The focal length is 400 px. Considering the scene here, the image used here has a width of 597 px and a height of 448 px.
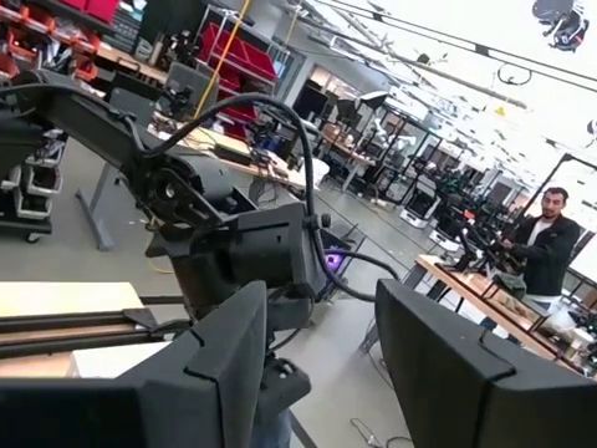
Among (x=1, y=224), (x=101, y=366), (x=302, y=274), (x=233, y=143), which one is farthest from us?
(x=233, y=143)

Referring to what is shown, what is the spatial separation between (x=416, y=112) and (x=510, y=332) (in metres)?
3.964

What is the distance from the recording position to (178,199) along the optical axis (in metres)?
0.325

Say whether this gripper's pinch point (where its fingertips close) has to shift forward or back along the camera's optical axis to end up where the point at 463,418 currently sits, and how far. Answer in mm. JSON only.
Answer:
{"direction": "back", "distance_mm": 44}

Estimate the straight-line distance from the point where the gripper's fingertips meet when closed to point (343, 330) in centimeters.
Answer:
311.0

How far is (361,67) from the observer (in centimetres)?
555.2

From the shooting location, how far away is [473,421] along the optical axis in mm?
63

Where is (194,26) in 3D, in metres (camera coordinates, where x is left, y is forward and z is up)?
(1.211, 4.610, 2.293)

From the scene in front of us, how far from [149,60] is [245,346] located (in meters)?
5.179

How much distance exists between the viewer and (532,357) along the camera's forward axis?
2.57 inches

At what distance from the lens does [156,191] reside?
0.328 m

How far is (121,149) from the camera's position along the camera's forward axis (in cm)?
34.9

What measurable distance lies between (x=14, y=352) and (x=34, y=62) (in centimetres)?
167.2

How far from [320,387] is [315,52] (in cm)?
458.0

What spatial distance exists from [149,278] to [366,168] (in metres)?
4.025

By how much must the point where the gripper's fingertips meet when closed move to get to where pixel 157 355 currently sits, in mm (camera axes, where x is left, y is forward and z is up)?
(28, -46, -2)

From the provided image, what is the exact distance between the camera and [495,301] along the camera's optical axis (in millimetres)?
2493

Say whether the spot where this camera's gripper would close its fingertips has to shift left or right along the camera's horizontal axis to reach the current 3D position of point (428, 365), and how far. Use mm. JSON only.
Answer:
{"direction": "right", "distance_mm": 19}

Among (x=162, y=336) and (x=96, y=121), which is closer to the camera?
(x=96, y=121)

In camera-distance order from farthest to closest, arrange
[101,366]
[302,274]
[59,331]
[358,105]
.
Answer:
[358,105] > [59,331] > [101,366] > [302,274]

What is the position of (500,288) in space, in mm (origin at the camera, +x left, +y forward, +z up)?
(-1296, 2627, -412)

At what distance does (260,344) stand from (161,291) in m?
2.436

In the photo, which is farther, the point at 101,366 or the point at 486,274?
the point at 486,274

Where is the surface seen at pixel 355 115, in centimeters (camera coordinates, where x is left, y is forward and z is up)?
(-78.0, 563.5, 151.4)

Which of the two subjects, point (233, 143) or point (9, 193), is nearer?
point (9, 193)

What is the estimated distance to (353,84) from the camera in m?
5.606

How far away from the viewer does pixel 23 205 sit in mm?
2056
